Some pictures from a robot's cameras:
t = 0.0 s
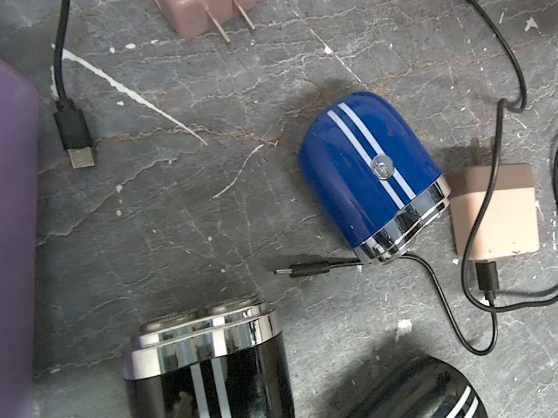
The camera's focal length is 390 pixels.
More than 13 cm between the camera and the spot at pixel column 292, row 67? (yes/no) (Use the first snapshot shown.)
yes
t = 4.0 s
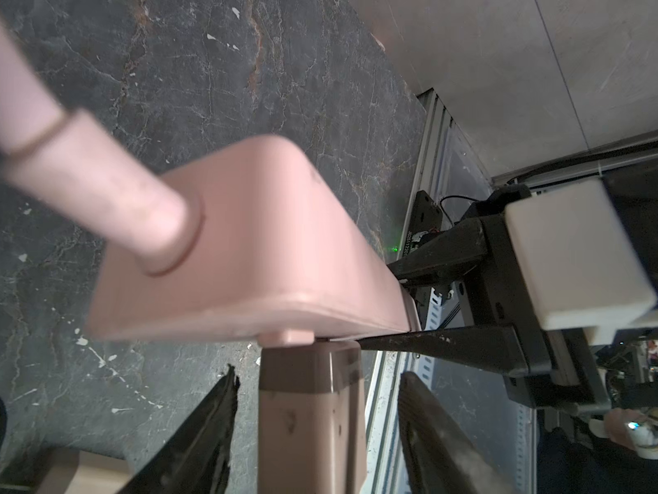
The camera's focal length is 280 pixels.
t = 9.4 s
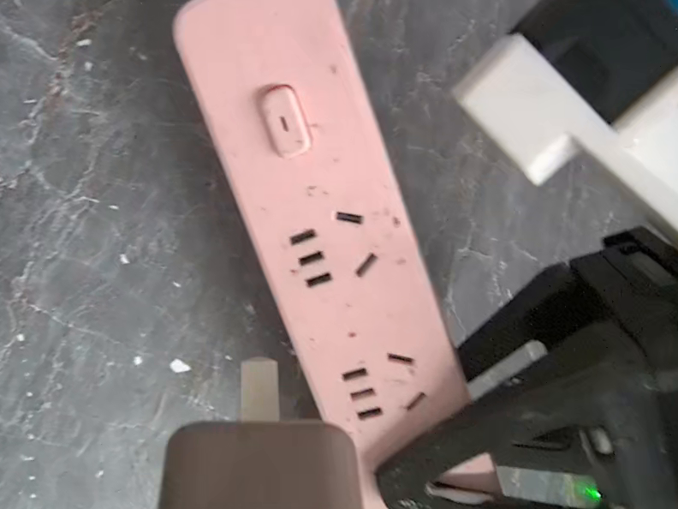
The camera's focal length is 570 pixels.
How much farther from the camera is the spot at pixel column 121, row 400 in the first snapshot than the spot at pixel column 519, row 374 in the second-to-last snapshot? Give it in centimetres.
6.1 cm
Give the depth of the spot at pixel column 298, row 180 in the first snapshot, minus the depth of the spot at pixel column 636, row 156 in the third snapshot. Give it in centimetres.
5.6 cm
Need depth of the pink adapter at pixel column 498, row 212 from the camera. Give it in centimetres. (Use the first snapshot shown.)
around 17.7 cm
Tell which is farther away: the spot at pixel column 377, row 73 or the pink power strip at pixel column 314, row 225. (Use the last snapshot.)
the spot at pixel column 377, row 73
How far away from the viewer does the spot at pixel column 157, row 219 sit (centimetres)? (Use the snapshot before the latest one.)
around 3.9 cm
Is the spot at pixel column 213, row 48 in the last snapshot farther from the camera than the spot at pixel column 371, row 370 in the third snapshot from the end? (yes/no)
no
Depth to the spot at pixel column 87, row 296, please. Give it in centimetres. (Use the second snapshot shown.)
around 17.7 cm
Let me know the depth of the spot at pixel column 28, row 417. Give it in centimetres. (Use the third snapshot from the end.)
around 17.6 cm
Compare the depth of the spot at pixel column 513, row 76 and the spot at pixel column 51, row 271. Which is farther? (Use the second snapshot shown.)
the spot at pixel column 513, row 76
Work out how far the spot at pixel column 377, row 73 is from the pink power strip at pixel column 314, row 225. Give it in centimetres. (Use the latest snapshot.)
around 12.6 cm
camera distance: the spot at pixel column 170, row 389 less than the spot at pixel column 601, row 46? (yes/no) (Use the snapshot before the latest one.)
yes
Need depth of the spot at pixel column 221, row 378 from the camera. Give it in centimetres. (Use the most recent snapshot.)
around 19.5 cm
